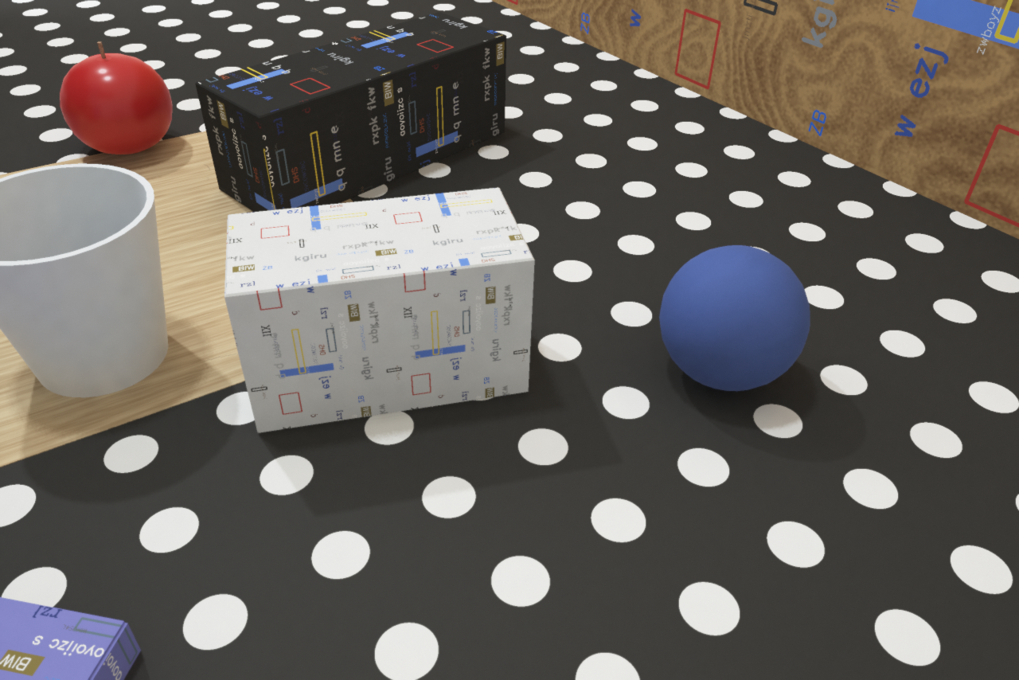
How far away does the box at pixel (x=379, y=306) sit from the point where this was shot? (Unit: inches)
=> 13.0
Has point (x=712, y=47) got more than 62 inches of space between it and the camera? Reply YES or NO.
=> NO
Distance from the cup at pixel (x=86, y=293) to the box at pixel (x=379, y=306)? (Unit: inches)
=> 4.7
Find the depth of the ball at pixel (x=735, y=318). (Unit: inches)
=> 13.5
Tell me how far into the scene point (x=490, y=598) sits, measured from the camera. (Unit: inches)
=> 11.7
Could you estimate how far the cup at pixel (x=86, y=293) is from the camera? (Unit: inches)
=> 13.1
